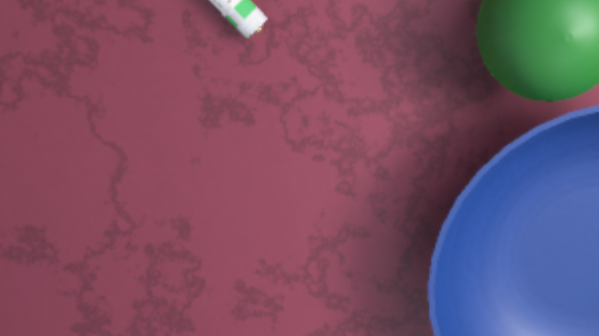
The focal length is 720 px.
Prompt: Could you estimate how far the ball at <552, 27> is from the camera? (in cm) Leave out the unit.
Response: 28.9

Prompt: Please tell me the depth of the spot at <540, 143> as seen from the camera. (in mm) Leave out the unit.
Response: 346

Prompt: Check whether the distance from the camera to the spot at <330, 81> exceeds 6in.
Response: yes

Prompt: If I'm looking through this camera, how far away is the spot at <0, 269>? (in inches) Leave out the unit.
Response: 16.6

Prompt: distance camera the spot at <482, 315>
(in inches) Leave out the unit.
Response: 15.2

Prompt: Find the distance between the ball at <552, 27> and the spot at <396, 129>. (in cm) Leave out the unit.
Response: 10.8

